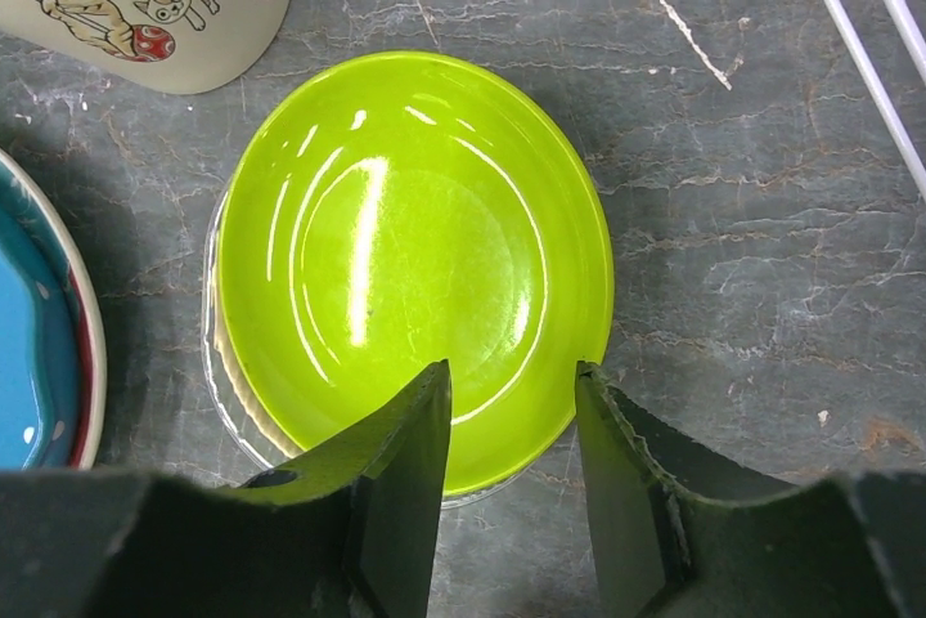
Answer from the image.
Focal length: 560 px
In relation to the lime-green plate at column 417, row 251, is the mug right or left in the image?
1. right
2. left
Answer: 2.
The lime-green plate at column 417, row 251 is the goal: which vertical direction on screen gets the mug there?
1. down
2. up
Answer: 1.
